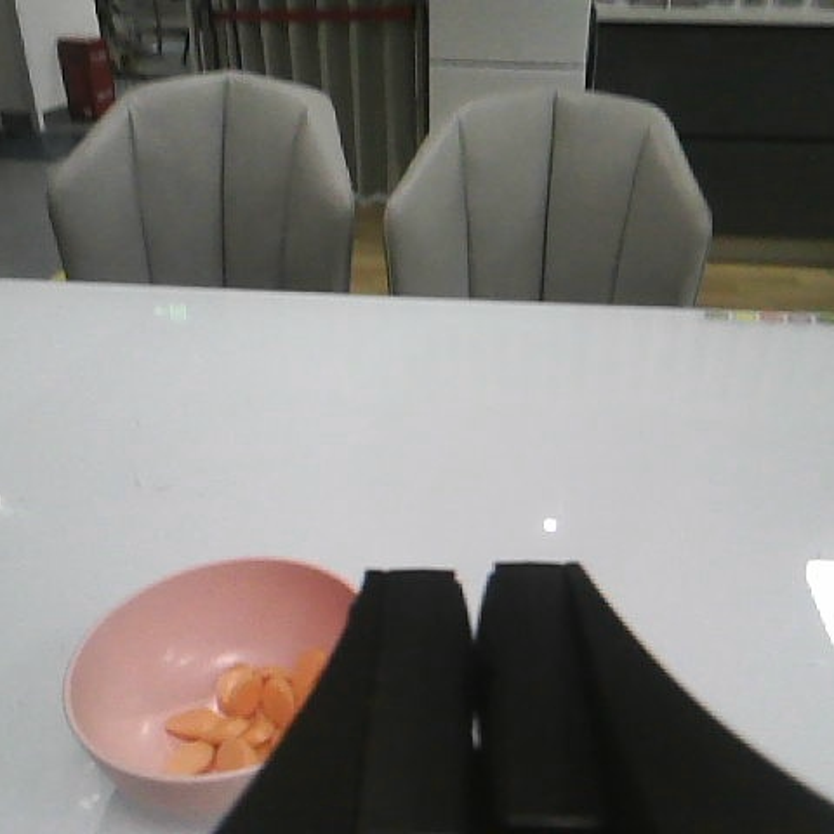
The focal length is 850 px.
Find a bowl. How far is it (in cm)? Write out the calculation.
Position in the image: (148, 664)
Endpoints: (118, 789), (260, 558)
Size in the image = √((260 - 118)² + (789 - 558)²) = 271 px
Real size ≈ 13.0 cm
Depth = focal length × real size / size in the image = 850 × 13.0 / 271 = 40.8 cm
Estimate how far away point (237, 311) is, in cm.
88.8
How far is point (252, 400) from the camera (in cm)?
71.7
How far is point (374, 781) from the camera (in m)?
0.076
